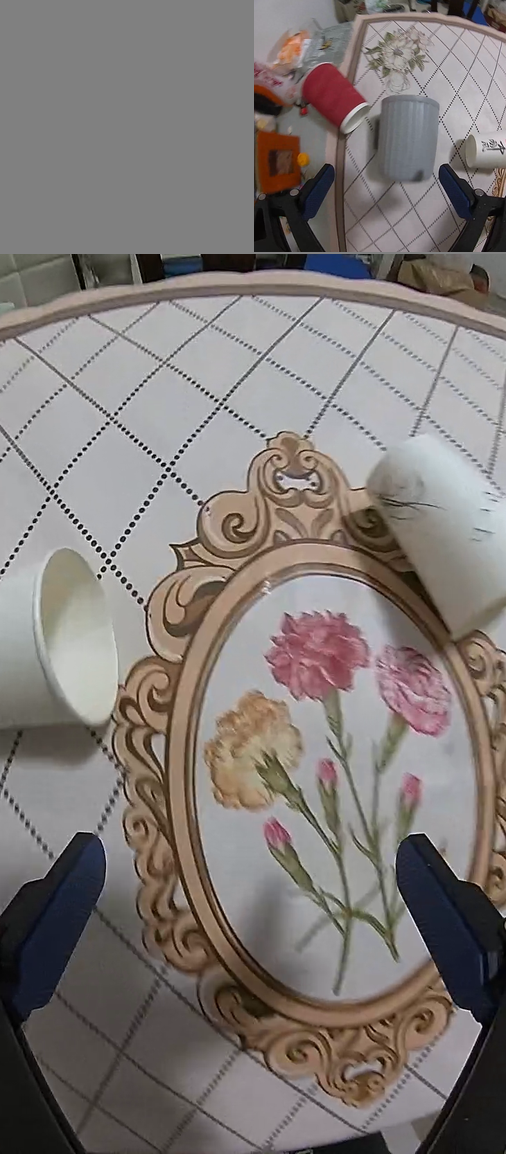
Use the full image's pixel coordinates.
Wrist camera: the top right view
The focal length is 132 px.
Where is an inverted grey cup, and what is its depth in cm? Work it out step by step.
Location: (407, 137)
Edge pixels: (403, 182), (411, 94)
Size in the image = √((411 - 403)² + (182 - 94)²) = 88 px
True size ≈ 10.5 cm
Distance = focal length × true size / size in the image = 132 × 10.5 / 88 = 15.8 cm
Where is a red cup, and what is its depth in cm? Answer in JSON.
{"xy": [333, 107], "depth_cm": 17.9}
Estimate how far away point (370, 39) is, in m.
0.264
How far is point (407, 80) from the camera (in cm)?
23.4
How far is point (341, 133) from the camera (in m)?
0.238
